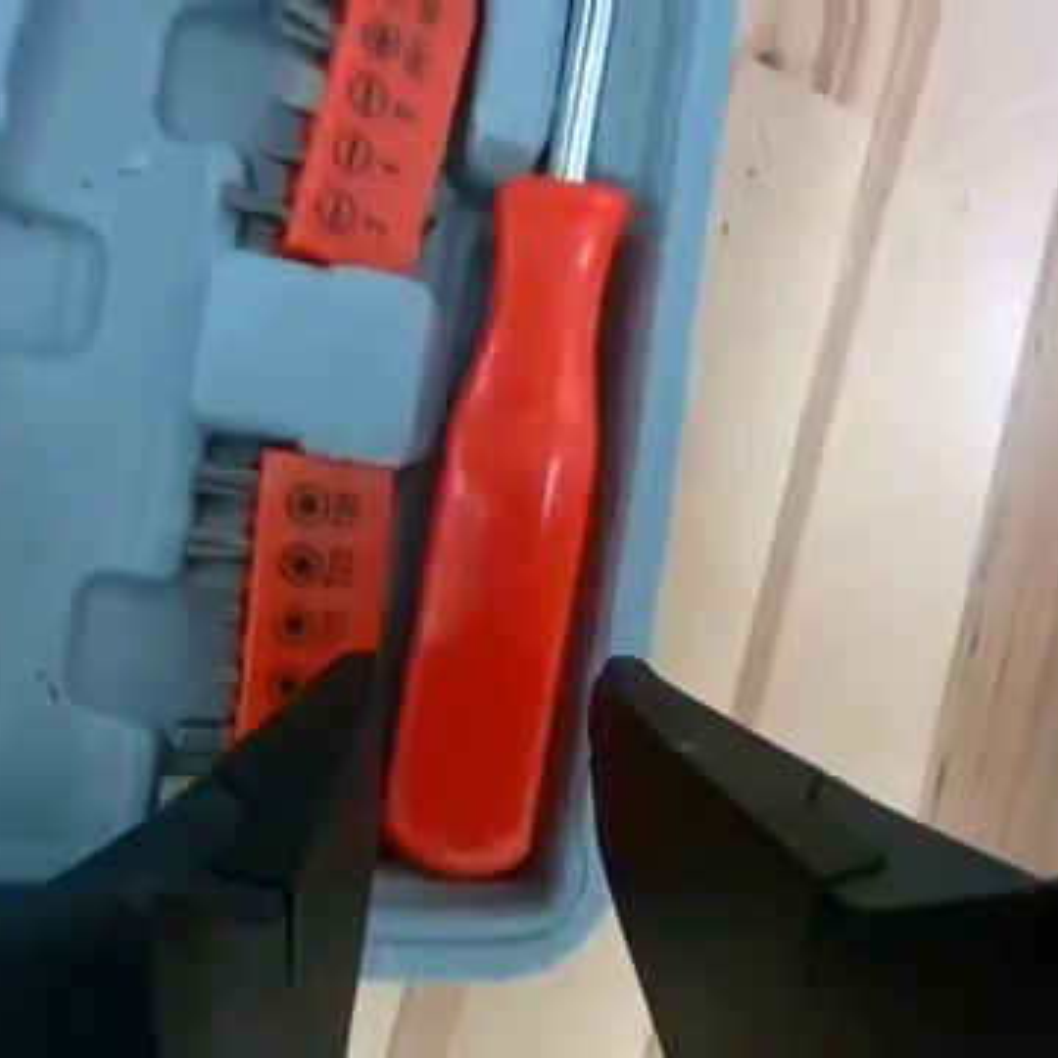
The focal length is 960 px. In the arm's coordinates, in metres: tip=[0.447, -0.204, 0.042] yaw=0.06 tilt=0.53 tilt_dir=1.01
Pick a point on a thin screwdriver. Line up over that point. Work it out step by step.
Thin screwdriver: pixel (512, 501)
Going straight down, the gripper lands at: (484, 701)
Offset right in the image ≈ 0.002 m
Offset up in the image ≈ 0.024 m
Image right, in the arm's axes = (cos(yaw), sin(yaw)) = (cos(0.06), sin(0.06)) = (0.998, 0.060)
Image up, in the arm's axes = (-sin(yaw), cos(yaw)) = (-0.060, 0.998)
Move = offset right · image right + offset up · image up = 0.002 · (0.998, 0.060) + 0.024 · (-0.060, 0.998) = (0.001, 0.024) m
Goal = tip + move = (0.447, -0.204) + (0.001, 0.024) = (0.448, -0.180) m
Length of the move = √(0.001² + 0.024²) = 0.024 m
Lined up before the move (within 0.02 m)? 0.024 ≥ 0.02, so no
